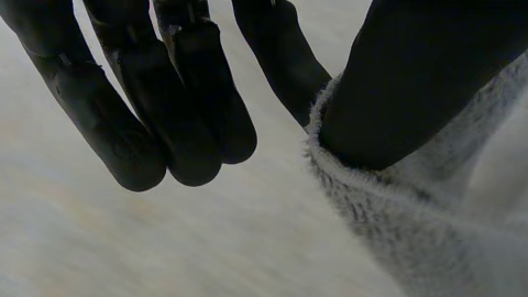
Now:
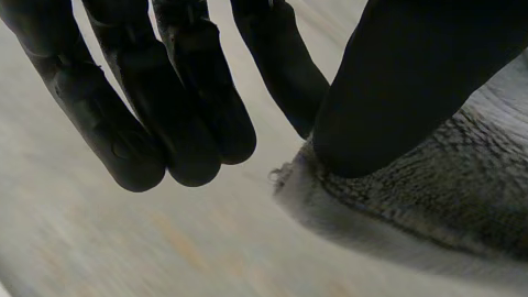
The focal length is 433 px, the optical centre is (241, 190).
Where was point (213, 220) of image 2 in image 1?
[9, 145]
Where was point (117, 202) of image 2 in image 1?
out of view
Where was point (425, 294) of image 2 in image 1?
[221, 203]
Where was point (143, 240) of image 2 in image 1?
out of view
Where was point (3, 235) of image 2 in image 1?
out of view
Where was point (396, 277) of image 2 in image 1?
[195, 190]
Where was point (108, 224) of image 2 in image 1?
out of view
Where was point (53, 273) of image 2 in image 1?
out of view
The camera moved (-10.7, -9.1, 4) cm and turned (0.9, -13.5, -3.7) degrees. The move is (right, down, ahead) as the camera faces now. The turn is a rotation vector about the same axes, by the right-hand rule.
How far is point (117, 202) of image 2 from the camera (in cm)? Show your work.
Same point in image 1: out of view, so can't triangulate
Depth by eye ≈ 51.5 cm
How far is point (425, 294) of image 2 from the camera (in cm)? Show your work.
Same point in image 1: (221, 203)
Lens distortion: small
With the camera's turn undone = (221, 203) rotated by (-0.9, 13.5, 3.7) degrees = (323, 212)
Parallax in x = 323 - 425 = -102 px
Pixels from centre = 323 - 241 = 82 px
Depth = (focal length * move right - pixels from centre * move ahead) / parallax = (433 * (-10.7) - 82 * 4) / (-102) = (-4633.1 - 328) / (-102) = -4961.1 / (-102) = 48.6 cm
